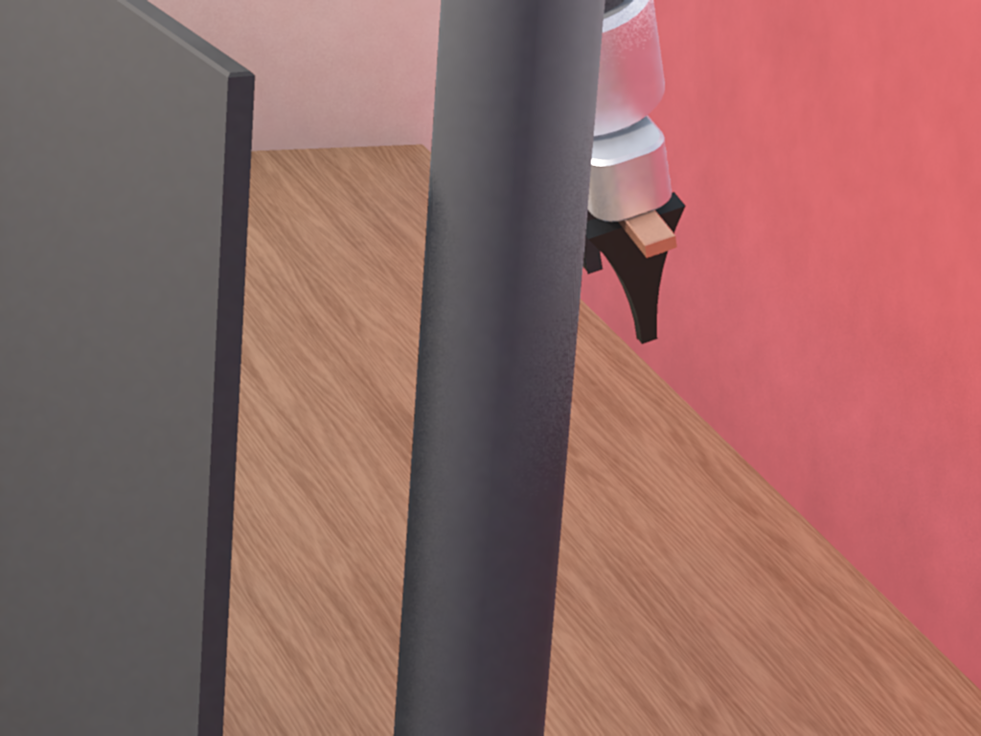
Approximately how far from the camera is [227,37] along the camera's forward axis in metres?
2.28

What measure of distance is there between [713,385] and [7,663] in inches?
42.86

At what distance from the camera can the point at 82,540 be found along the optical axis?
1075 mm

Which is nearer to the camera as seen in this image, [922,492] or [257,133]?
[922,492]

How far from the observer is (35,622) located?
1120mm

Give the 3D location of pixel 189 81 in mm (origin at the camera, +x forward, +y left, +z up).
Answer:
(964, 82, 78)

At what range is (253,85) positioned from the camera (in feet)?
3.10

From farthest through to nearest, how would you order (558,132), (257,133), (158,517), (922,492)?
(257,133) > (922,492) > (158,517) > (558,132)

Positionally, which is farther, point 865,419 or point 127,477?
point 865,419

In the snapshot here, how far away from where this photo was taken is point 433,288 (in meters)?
0.97

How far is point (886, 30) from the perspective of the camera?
6.358ft

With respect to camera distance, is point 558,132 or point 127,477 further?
point 127,477

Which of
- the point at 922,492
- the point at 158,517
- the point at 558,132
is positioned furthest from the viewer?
the point at 922,492

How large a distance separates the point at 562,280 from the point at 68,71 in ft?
0.58

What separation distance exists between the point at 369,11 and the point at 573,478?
562 millimetres

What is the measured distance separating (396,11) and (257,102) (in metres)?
0.11

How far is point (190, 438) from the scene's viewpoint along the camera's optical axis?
3.252ft

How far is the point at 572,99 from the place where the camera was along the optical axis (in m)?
0.94

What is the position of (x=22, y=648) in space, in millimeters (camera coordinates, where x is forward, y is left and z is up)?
(1134, 150, -90)

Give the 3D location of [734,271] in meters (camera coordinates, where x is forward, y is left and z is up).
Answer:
(2.153, -0.148, 0.059)

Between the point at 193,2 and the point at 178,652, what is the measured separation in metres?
1.29

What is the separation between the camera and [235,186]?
0.95 m

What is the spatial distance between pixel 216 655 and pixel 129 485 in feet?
0.21
